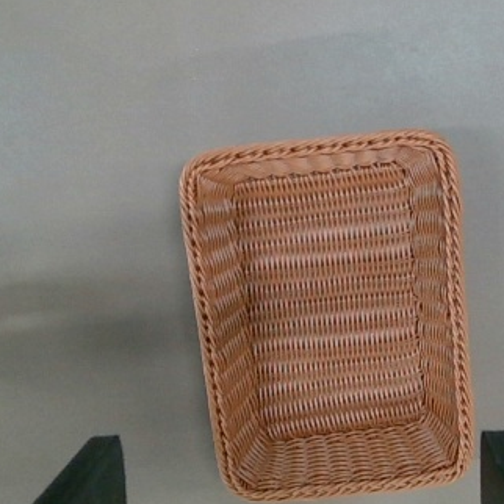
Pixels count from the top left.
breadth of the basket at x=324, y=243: 24 cm
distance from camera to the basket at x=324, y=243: 60 cm
